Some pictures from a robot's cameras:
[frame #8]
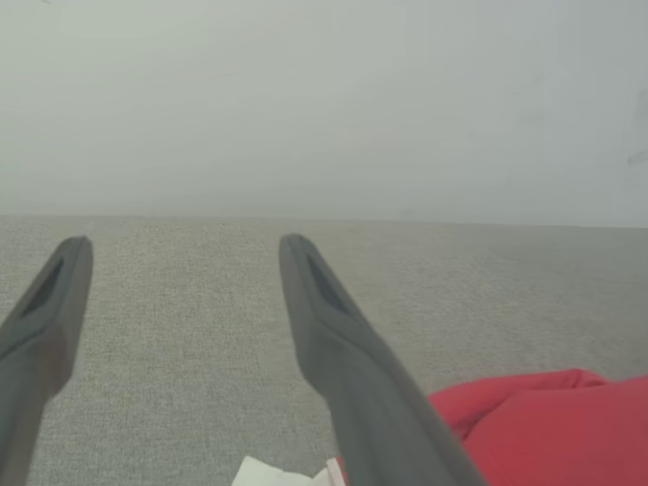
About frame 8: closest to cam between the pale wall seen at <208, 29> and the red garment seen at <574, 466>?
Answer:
The red garment.
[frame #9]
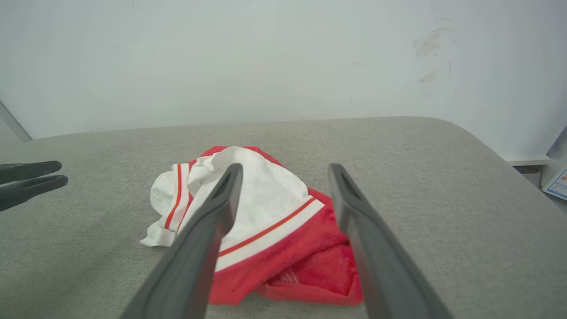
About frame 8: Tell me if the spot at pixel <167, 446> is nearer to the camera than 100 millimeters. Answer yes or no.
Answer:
No.
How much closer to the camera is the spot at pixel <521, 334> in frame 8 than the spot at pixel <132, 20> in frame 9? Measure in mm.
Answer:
165 millimeters.
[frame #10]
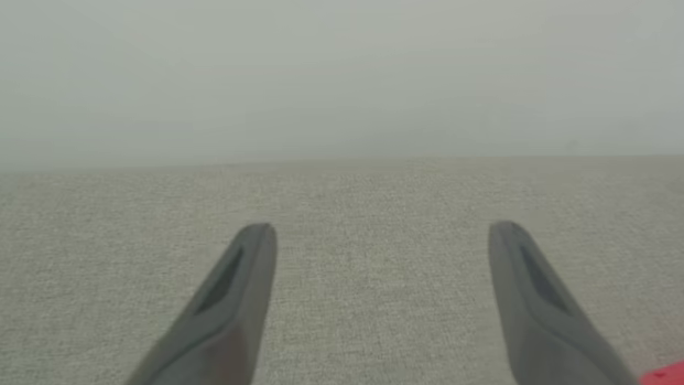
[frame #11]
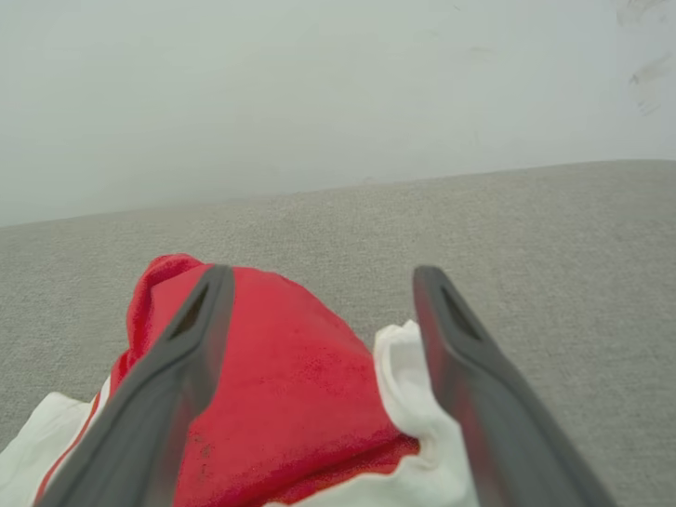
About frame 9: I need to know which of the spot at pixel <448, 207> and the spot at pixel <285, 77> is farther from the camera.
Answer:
The spot at pixel <285, 77>.
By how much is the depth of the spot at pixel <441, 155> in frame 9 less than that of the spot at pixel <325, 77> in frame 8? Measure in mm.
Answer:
252 millimeters.
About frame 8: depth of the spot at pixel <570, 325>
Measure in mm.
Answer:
Approx. 402 millimeters.
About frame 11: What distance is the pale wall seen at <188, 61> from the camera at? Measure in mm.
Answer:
Approx. 552 millimeters.
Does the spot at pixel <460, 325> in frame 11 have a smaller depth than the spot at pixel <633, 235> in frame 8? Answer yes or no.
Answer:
Yes.
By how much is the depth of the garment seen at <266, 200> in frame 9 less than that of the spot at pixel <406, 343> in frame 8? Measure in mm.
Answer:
137 millimeters.
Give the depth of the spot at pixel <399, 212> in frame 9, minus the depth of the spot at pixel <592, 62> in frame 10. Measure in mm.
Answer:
-343 millimeters.
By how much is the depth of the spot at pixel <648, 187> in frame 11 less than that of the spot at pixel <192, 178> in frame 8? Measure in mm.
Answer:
222 millimeters.
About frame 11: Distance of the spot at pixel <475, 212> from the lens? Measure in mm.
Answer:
Approx. 368 millimeters.
